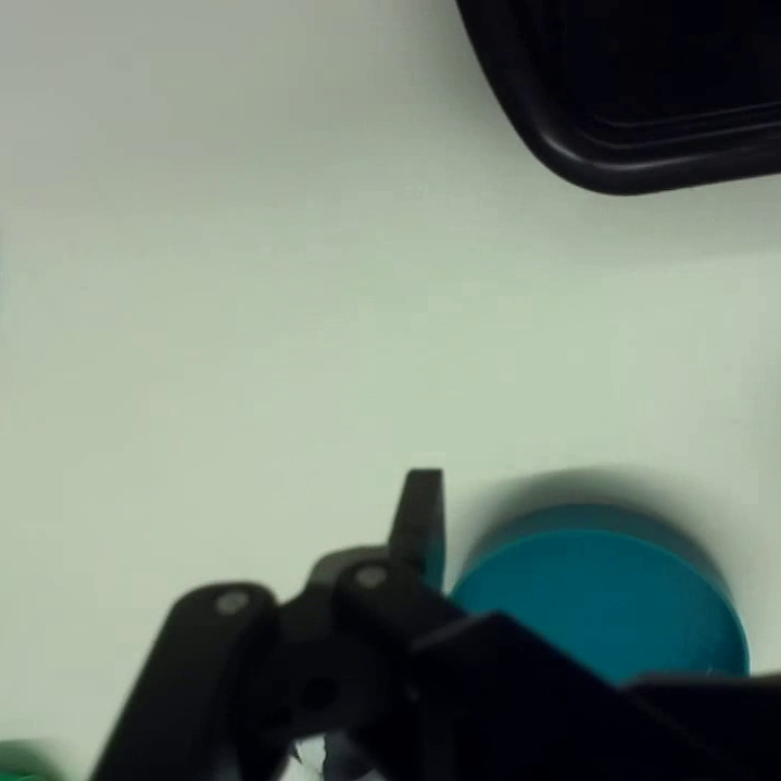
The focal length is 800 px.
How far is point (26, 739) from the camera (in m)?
0.401
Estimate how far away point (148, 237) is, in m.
0.284
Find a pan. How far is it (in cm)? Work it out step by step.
Pixel: (600, 596)
Edge pixels: (493, 530), (748, 656)
Apparent size = √((748 - 493)² + (656 - 530)²) = 284 px
Actual size ≈ 10.2 cm
Distance from the camera = focal length · actual size / apparent size = 800 · 10.2 / 284 = 28.7 cm
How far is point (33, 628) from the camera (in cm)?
36.8
